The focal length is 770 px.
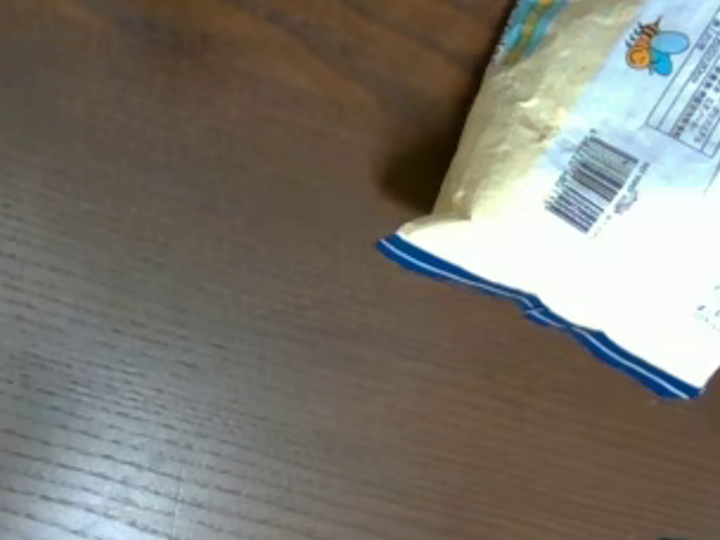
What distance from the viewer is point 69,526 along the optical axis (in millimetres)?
261

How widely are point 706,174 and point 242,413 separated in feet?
0.523

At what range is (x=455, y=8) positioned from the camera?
246 millimetres

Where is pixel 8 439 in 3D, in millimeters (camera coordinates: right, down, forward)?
(-120, 58, 247)

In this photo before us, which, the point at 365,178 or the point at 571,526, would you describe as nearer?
the point at 365,178

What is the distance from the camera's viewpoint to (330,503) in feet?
0.925

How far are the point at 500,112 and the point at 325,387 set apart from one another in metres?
0.107

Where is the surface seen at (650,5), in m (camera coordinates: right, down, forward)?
(0.079, -0.073, 0.230)

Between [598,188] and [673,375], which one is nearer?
[598,188]

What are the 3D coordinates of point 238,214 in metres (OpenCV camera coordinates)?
(-0.040, -0.018, 0.247)

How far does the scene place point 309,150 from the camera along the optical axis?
24.7 cm

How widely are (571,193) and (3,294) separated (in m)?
0.176

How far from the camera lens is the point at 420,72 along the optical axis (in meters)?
0.249

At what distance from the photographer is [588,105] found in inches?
8.99

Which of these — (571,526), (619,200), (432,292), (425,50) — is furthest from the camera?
(571,526)

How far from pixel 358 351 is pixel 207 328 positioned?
5.3 centimetres

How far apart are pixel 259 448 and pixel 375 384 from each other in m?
0.047

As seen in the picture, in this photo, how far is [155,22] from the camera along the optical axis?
226 mm

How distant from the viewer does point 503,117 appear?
23.5 centimetres

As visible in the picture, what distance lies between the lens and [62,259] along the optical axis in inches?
9.32

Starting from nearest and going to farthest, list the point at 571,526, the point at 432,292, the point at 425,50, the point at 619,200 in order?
the point at 619,200
the point at 425,50
the point at 432,292
the point at 571,526

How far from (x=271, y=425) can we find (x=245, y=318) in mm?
41

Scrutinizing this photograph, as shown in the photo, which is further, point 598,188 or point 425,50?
point 425,50
